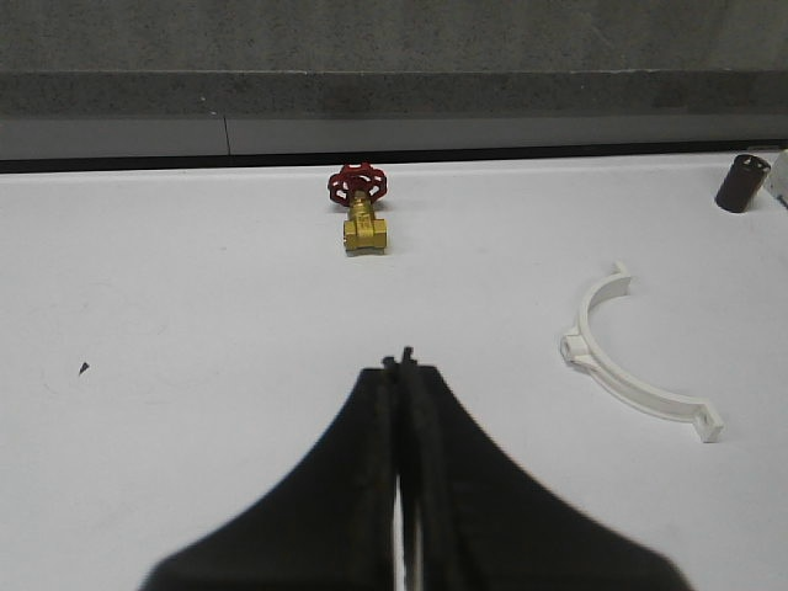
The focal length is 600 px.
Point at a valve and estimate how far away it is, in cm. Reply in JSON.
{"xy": [357, 185], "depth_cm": 51.8}
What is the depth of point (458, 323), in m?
0.45
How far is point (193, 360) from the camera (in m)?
0.41
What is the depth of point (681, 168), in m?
0.63
